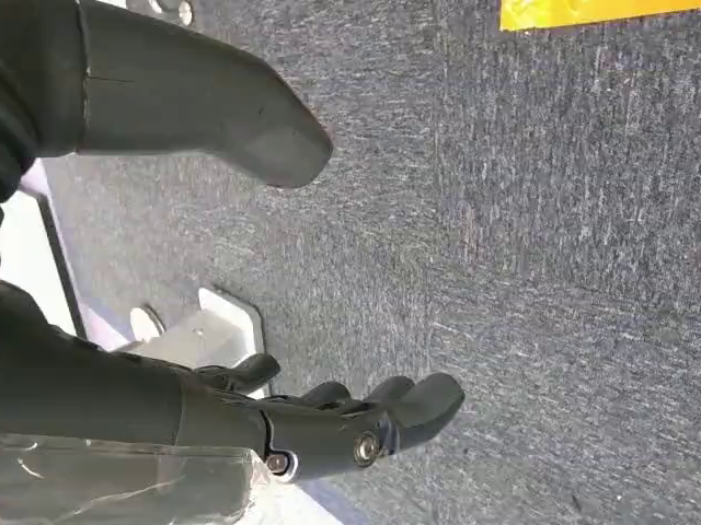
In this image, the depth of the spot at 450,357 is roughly 802 millimetres.
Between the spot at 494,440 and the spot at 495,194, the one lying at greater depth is the spot at 494,440.
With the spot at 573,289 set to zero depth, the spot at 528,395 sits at 105 millimetres.
